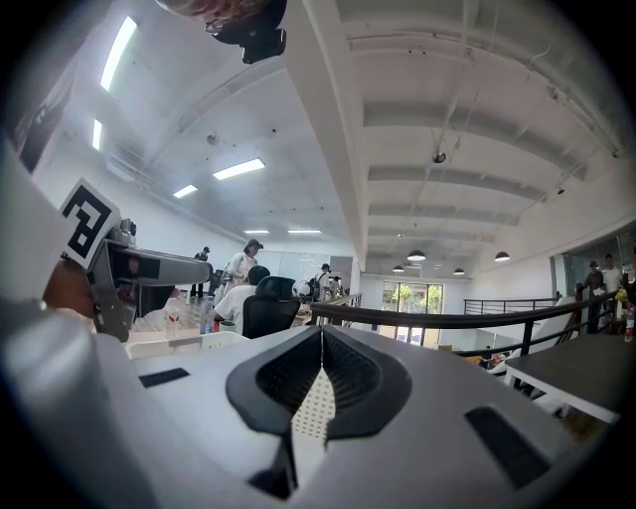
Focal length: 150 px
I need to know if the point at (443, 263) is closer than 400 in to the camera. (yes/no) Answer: yes
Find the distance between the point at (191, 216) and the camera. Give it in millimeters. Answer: 4636
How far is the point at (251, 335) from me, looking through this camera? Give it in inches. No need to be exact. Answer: 36
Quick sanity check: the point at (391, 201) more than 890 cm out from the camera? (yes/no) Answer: no
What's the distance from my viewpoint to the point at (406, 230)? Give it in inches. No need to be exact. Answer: 198
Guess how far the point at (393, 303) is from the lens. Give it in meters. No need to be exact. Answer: 5.43
